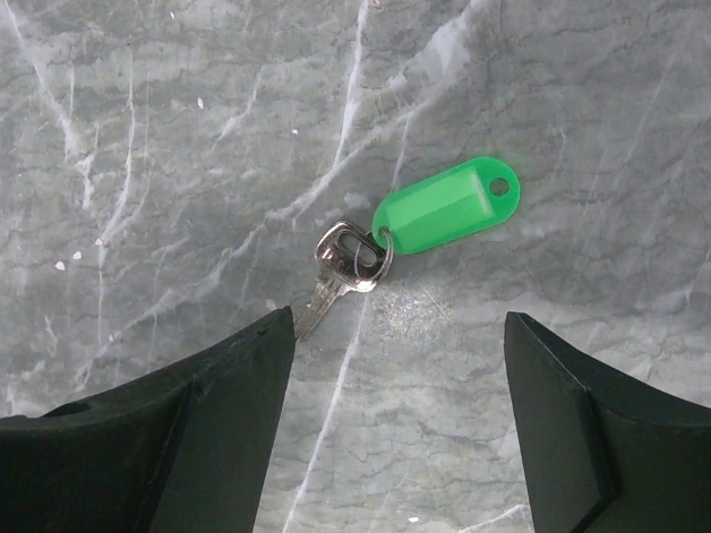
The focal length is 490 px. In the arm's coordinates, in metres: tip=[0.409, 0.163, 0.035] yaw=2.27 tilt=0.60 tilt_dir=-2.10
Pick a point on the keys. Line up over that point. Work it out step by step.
Keys: at (343, 261)
Going straight down, the gripper lands at: (417, 292)
Error right in the image ≈ -0.026 m
Error up in the image ≈ 0.010 m
Image right, in the arm's axes = (cos(yaw), sin(yaw)) = (cos(2.27), sin(2.27)) = (-0.644, 0.765)
Image up, in the arm's axes = (-sin(yaw), cos(yaw)) = (-0.765, -0.644)
Move = error right × image right + error up × image up = -0.026 × (-0.644, 0.765) + 0.010 × (-0.765, -0.644) = (0.009, -0.026) m
New position = tip + move = (0.409, 0.163) + (0.009, -0.026) = (0.418, 0.137) m
Length of the move = √(0.009² + (-0.026)²) = 0.028 m
Lined up already (within 0.02 m)? 0.028 ≥ 0.02, so no
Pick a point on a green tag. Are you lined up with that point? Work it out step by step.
Green tag: at (445, 205)
Going straight down, the gripper lands at: (417, 292)
Error right in the image ≈ 0.010 m
Error up in the image ≈ 0.032 m
Image right, in the arm's axes = (cos(yaw), sin(yaw)) = (cos(2.27), sin(2.27)) = (-0.644, 0.765)
Image up, in the arm's axes = (-sin(yaw), cos(yaw)) = (-0.765, -0.644)
Move = error right × image right + error up × image up = 0.010 × (-0.644, 0.765) + 0.032 × (-0.765, -0.644) = (-0.031, -0.013) m
New position = tip + move = (0.409, 0.163) + (-0.031, -0.013) = (0.378, 0.150) m
Length of the move = √((-0.031)² + (-0.013)²) = 0.034 m
Lined up (within 0.02 m)? 0.034 ≥ 0.02, so no
